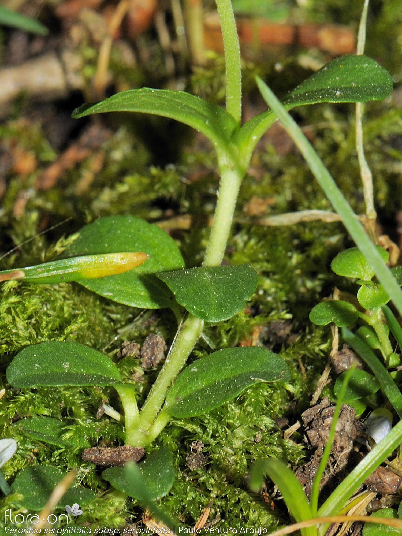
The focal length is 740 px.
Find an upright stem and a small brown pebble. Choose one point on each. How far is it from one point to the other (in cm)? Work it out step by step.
Upright stem: at (165, 379), depth ≈ 5.8 cm
Small brown pebble: at (112, 455), depth ≈ 5.6 cm
Difference across the image ≈ 0.6 cm
Depth difference = 5.8 - 5.6 = 0.2 cm
Total distance = √(difference across the image² + depth difference²) = √(0.6² + 0.2²) = 0.6 cm
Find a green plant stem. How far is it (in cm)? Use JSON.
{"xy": [328, 446], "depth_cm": 4.9}
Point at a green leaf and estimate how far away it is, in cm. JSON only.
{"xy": [171, 110], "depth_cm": 5.8}
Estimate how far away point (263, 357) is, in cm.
5.6
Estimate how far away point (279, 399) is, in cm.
6.0
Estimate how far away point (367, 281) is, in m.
0.06
